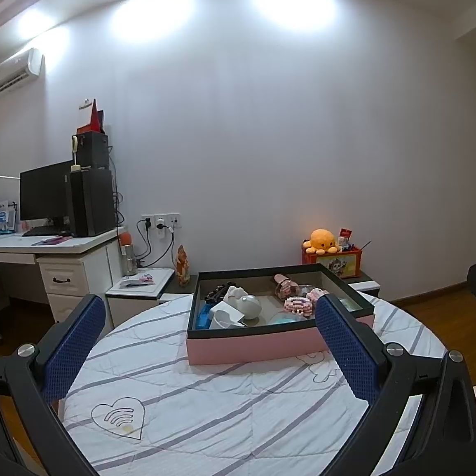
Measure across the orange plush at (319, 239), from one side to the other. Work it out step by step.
Real span ≈ 13.8 cm
Edge pixels: (318, 229), (322, 255)
Apparent span = sqrt((322 - 318)^2 + (255 - 229)^2) = 26 px
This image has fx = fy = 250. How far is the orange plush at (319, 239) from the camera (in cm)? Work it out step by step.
Depth = focal length * real span / apparent span = 250 * 13.8 / 26 = 132.7 cm
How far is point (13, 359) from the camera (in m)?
0.055
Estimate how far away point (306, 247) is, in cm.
132.9
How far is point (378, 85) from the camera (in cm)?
126.0
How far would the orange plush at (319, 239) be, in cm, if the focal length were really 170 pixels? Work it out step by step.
Depth = focal length * real span / apparent span = 170 * 13.8 / 26 = 90.2 cm
